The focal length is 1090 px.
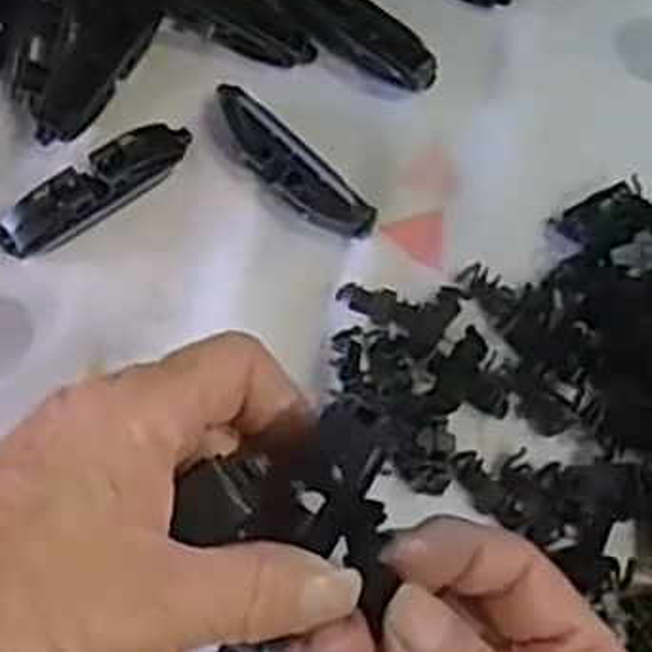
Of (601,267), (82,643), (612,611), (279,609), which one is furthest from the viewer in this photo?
(601,267)

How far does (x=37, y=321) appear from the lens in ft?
1.280

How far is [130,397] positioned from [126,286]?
0.150 m

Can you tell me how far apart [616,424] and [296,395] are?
14.9cm

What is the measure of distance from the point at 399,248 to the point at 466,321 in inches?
1.46

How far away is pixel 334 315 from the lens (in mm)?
395

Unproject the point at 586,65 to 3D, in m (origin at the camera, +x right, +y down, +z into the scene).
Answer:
(0.105, -0.105, 0.437)

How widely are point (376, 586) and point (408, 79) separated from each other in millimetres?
221

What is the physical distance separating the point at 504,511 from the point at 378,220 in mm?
116

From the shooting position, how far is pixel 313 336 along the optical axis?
0.392 metres

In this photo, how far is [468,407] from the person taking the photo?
1.285 feet

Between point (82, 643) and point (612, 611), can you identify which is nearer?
point (82, 643)

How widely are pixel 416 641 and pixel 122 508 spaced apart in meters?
0.079

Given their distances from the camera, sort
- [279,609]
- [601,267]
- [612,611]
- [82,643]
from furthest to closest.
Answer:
[601,267] > [612,611] > [279,609] > [82,643]

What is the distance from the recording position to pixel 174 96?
16.73 inches

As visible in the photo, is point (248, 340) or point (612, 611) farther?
point (612, 611)

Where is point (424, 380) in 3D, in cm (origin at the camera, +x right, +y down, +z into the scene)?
(3.4, 1.9, 38.7)

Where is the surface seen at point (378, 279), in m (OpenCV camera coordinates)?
(0.019, -0.017, 0.402)

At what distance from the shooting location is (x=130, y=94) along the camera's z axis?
1.405ft

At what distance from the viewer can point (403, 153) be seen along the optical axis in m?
0.422

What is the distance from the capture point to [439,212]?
0.414 metres

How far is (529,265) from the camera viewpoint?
0.406 meters

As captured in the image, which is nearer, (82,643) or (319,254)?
(82,643)
